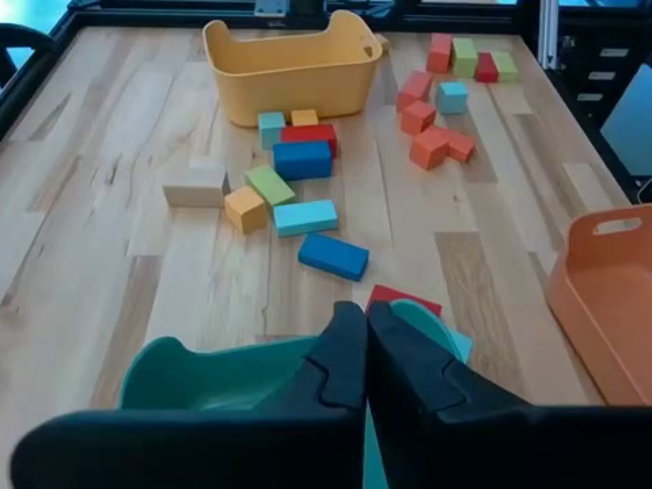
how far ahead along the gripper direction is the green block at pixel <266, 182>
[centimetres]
approximately 36.1 centimetres

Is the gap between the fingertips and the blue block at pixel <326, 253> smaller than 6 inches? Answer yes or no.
no

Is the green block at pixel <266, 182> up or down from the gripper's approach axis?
down

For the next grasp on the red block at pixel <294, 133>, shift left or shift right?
left

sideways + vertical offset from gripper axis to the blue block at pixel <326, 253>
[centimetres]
0.6 centimetres to the left; 8.6 centimetres down

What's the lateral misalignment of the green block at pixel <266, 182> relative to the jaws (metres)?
0.068 metres to the left

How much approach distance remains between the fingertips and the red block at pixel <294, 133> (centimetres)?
approximately 41.2 centimetres

